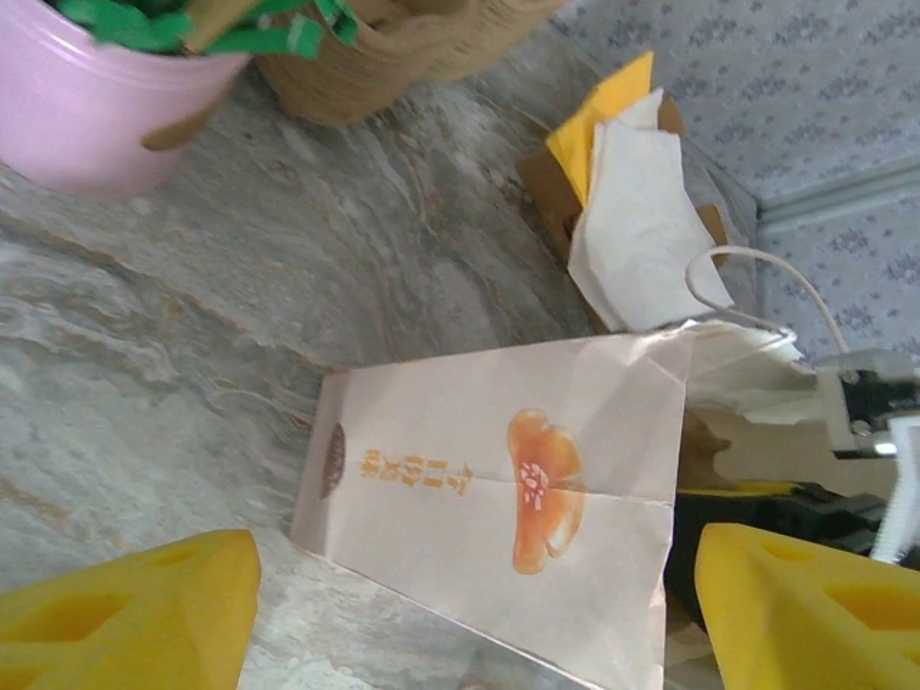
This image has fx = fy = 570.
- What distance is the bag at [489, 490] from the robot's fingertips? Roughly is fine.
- Approx. 13 cm
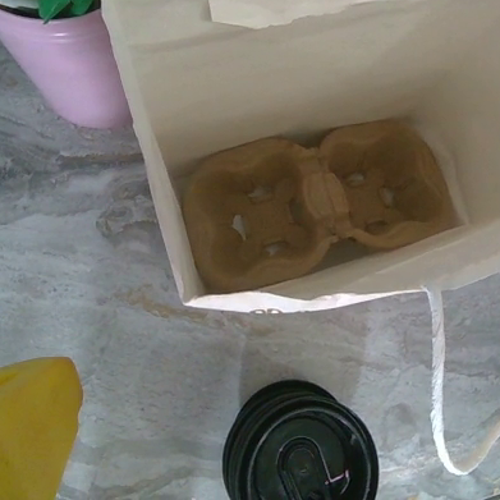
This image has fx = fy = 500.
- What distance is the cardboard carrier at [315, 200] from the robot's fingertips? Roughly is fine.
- Approx. 27 cm
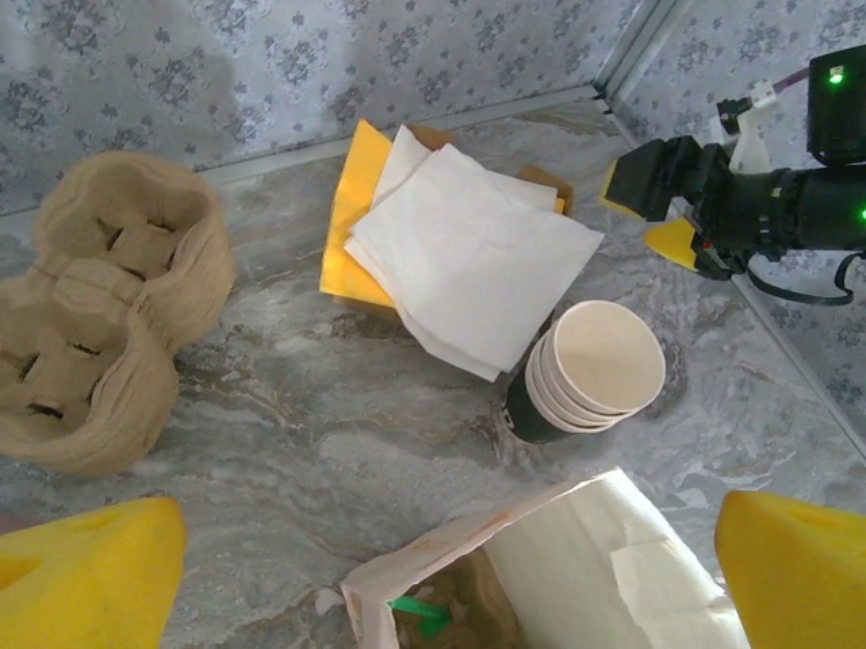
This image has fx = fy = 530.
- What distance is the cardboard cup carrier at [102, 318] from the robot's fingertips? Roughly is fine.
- Approx. 33 cm
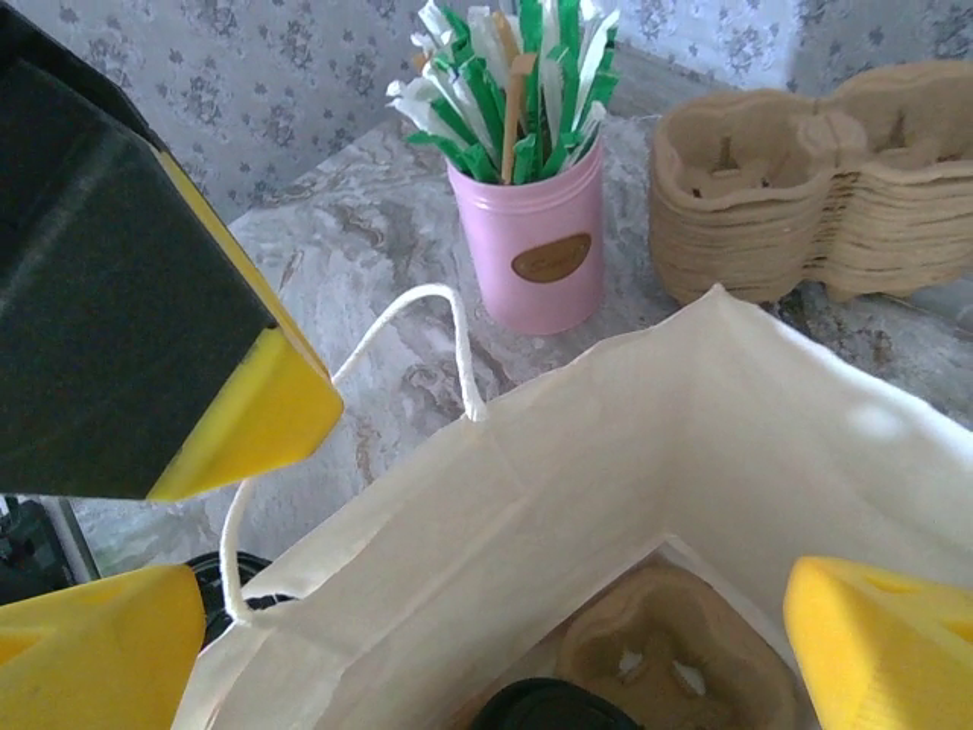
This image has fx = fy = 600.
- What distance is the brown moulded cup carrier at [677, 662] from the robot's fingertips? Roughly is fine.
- Approx. 28 cm
